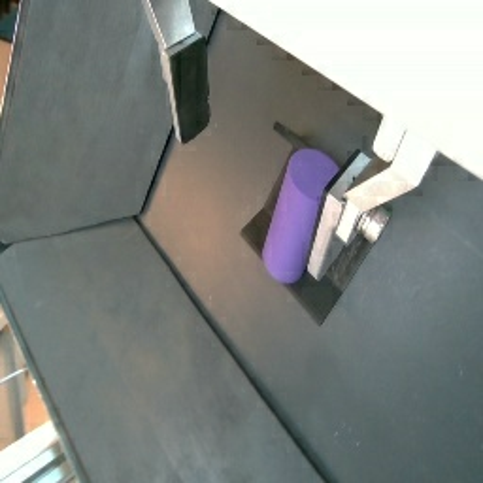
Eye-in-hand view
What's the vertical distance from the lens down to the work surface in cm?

34

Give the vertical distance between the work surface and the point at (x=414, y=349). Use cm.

0

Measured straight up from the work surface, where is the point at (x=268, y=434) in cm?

2

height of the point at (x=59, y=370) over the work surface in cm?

13

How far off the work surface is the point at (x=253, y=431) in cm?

3

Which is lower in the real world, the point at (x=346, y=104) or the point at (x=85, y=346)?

point at (x=346, y=104)

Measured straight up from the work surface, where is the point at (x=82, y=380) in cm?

12

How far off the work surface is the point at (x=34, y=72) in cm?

13

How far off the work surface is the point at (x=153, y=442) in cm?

10

